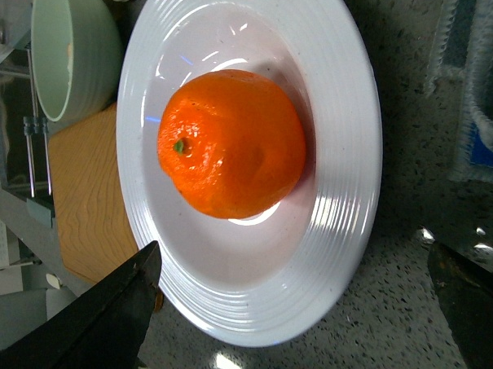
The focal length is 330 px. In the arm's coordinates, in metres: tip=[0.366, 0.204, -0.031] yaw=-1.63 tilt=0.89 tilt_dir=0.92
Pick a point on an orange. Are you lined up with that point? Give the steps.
Orange: at (232, 145)
Where the gripper would land if it went straight down: (348, 230)
Error right in the image ~ -0.039 m
Error up in the image ~ 0.033 m
Image right, in the arm's axes = (cos(yaw), sin(yaw)) = (cos(-1.63), sin(-1.63)) = (-0.059, -0.998)
Image up, in the arm's axes = (-sin(yaw), cos(yaw)) = (0.998, -0.059)
Move = error right * image right + error up * image up = -0.039 * (-0.059, -0.998) + 0.033 * (0.998, -0.059) = (0.035, 0.037) m
Goal = tip + move = (0.366, 0.204) + (0.035, 0.037) = (0.401, 0.241) m
Distance to move = sqrt(0.035**2 + 0.037**2) = 0.051 m
Lined up (within 0.02 m)? 0.051 >= 0.02, so no
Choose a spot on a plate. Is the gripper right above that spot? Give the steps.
Plate: at (254, 281)
Where the gripper would land if it went straight down: (348, 230)
Error right in the image ~ -0.059 m
Error up in the image ~ -0.040 m
Image right, in the arm's axes = (cos(yaw), sin(yaw)) = (cos(-1.63), sin(-1.63)) = (-0.059, -0.998)
Image up, in the arm's axes = (-sin(yaw), cos(yaw)) = (0.998, -0.059)
Move = error right * image right + error up * image up = -0.059 * (-0.059, -0.998) + (-0.040) * (0.998, -0.059) = (-0.036, 0.061) m
Goal = tip + move = (0.366, 0.204) + (-0.036, 0.061) = (0.330, 0.265) m
Distance to move = sqrt((-0.036)**2 + 0.061**2) = 0.071 m
Lined up (within 0.02 m)? 0.071 >= 0.02, so no
